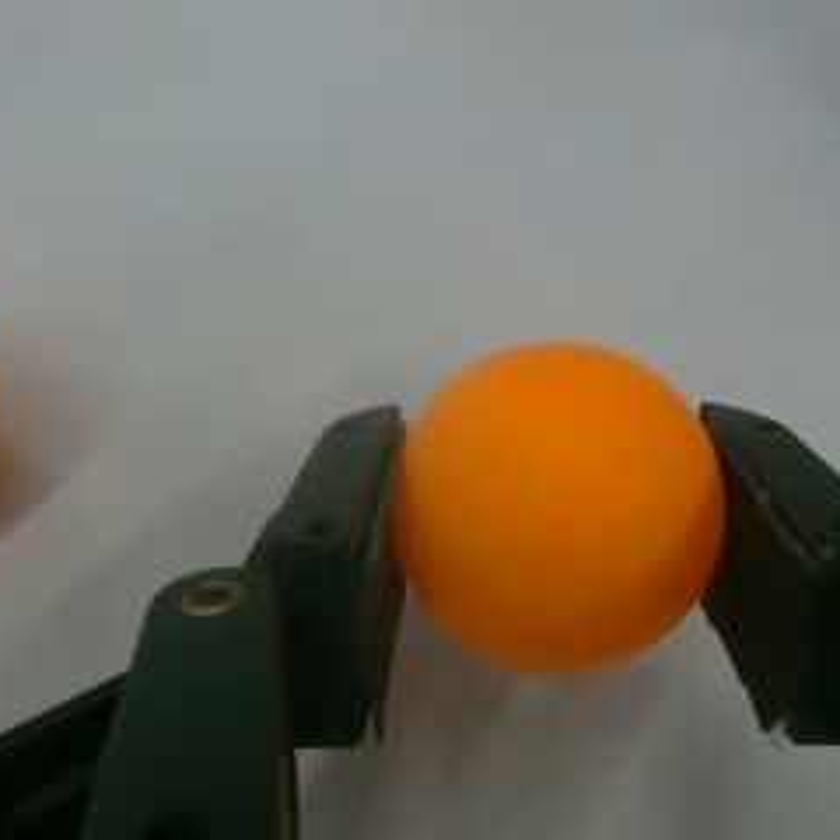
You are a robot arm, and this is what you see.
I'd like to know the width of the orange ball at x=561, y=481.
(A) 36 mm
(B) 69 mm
A
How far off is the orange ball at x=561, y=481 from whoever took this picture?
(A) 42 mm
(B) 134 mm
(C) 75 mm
C
